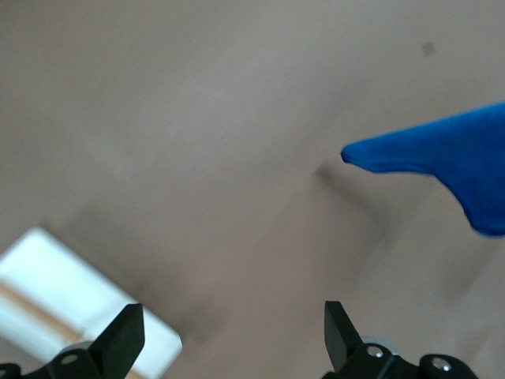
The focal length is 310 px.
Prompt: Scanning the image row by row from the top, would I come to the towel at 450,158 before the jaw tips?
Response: Yes.

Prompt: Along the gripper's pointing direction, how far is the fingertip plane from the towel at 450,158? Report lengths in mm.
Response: The fingertips would draw level with the towel at 450,158 after a forward move of 191 mm.

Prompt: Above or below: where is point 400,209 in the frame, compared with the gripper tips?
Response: Point 400,209 appears above the gripper tips in the frame.

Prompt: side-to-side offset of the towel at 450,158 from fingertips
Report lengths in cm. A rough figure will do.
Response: Measured sideways from the fingers, the position of the towel at 450,158 is 23 cm right.

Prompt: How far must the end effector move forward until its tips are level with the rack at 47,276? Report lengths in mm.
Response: Only counting the approach direction, the rack at 47,276 is forward of the fingertip plane by 204 mm.

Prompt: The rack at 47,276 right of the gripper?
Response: no

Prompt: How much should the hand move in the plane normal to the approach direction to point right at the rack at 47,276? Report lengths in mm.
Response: The in-plane displacement from the gripper axis to the rack at 47,276 amounts to 245 mm left and 59 mm down.

